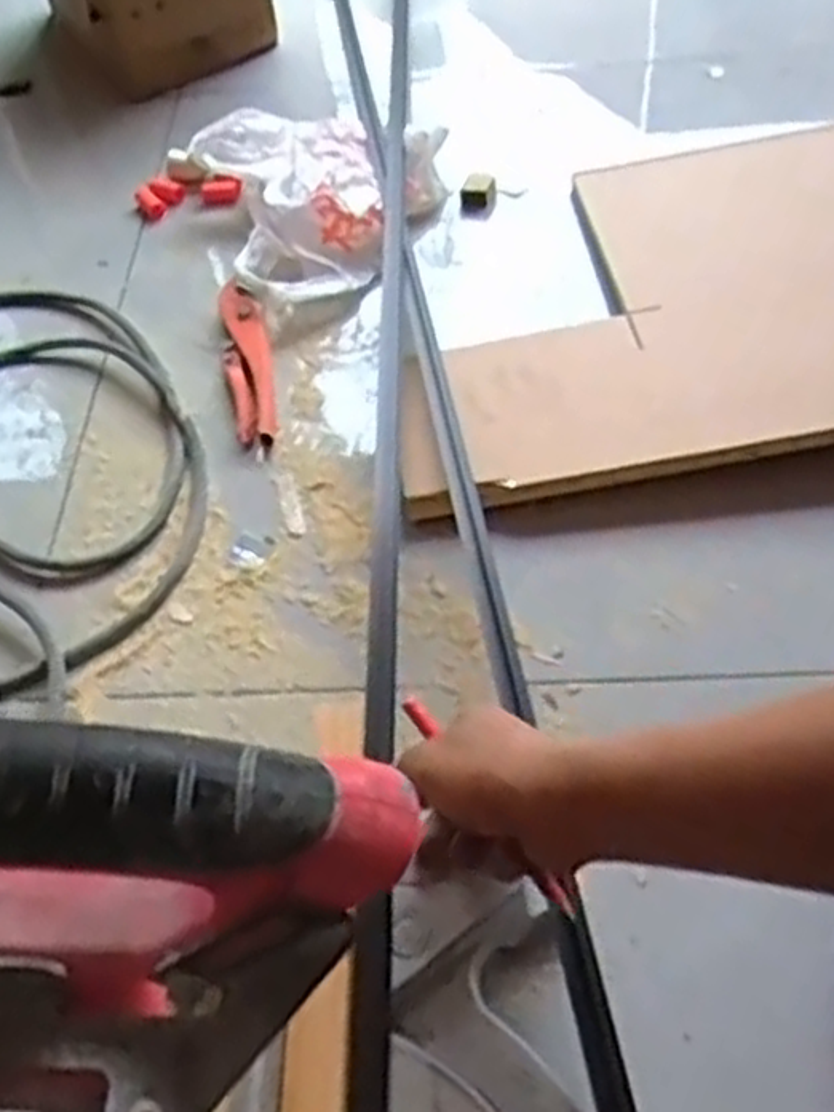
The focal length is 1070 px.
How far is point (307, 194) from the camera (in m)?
1.056
